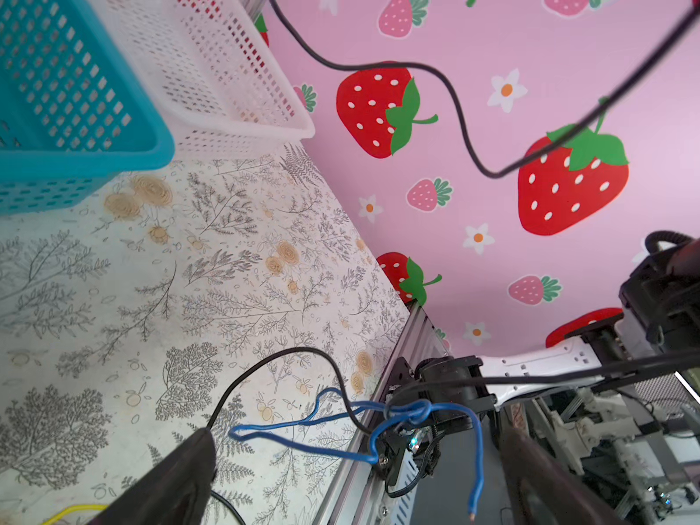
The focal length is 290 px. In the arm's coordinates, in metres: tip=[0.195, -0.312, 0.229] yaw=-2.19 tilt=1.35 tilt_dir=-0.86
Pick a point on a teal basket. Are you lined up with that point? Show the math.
Teal basket: pixel (64, 123)
Where the gripper would land if lowered vertically: (127, 524)
Offset right in the picture ≈ -0.180 m
Offset up in the picture ≈ 0.237 m
Picture right, in the arm's axes = (cos(yaw), sin(yaw)) = (cos(-2.19), sin(-2.19)) = (-0.580, -0.814)
Picture up, in the arm's axes = (-sin(yaw), cos(yaw)) = (0.814, -0.580)
Move = offset right × picture right + offset up × picture up = -0.180 × (-0.580, -0.814) + 0.237 × (0.814, -0.580) = (0.297, 0.009) m
Target = tip + move = (0.195, -0.312) + (0.297, 0.009) = (0.492, -0.303) m
Length of the move = √(0.297² + 0.009²) = 0.297 m
Lined up (within 0.02 m)? 0.297 ≥ 0.02, so no
